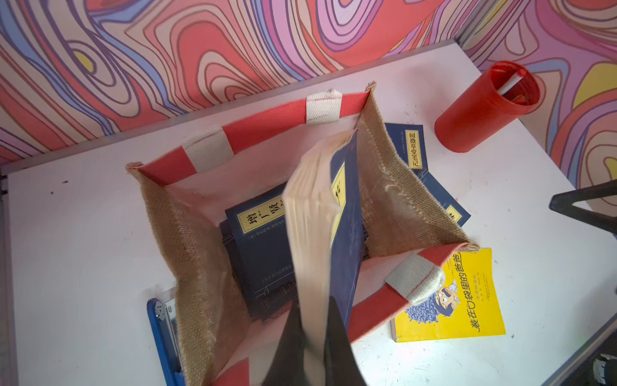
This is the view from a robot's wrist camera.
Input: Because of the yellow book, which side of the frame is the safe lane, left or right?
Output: Left.
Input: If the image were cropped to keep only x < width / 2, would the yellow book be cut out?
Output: Yes.
